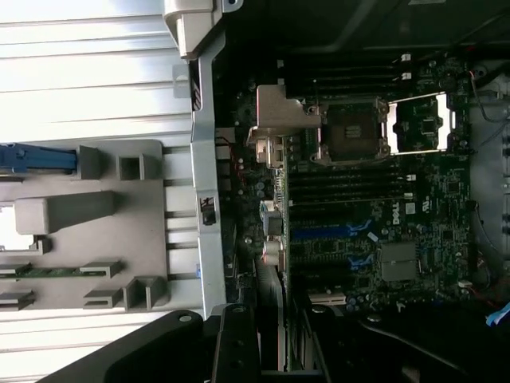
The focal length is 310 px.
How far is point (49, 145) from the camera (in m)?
0.379
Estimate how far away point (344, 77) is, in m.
0.361
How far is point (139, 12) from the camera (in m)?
0.372
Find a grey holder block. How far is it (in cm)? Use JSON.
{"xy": [144, 290], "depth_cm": 38.2}
